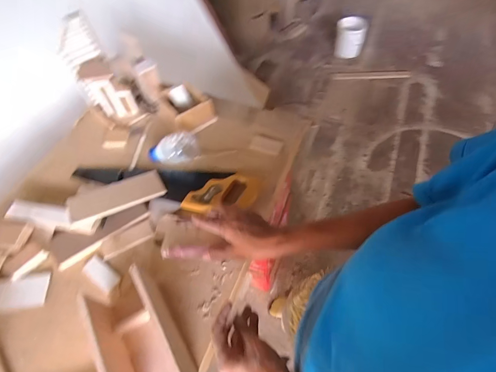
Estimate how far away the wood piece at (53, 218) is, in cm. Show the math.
Edges: (6, 211), (100, 224)
True size ≈ 18.2 cm
Apparent size = √((100 − 6)² + (224 − 211)²) = 95 px
Focal length ≈ 280 px
Depth = focal length × true size / apparent size = 280 × 18.2 / 95 = 53.6 cm
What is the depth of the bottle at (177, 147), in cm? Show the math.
Edges: (148, 154), (198, 143)
True size ≈ 11.2 cm
Apparent size = √((198 − 148)² + (154 − 143)²) = 51 px
Depth = focal length × true size / apparent size = 280 × 11.2 / 51 = 61.5 cm
